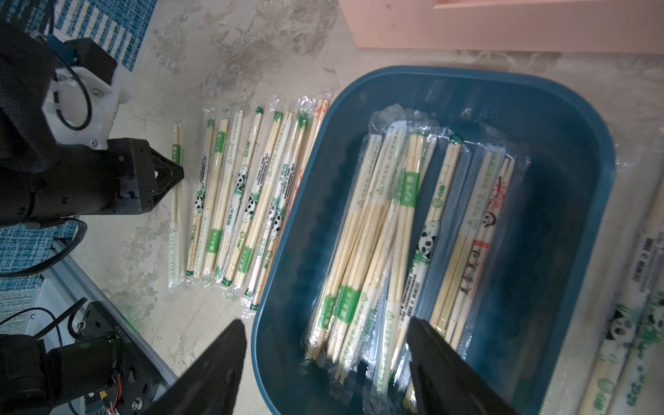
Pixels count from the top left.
(1) Distance, the surface at (378, 119) to the storage box at pixel (575, 172)?
a: 7.3 cm
b: 13.4 cm
c: 24.4 cm
d: 44.5 cm
Solution: b
(2) need distance the surface at (347, 119) to the surface at (138, 307)
a: 22.8 cm
b: 38.8 cm
c: 13.5 cm
Solution: b
(3) Which is farther from the spot the photo was taken from, the storage box at pixel (575, 172) or the surface at (378, 119)?
a: the storage box at pixel (575, 172)
b: the surface at (378, 119)
Solution: b
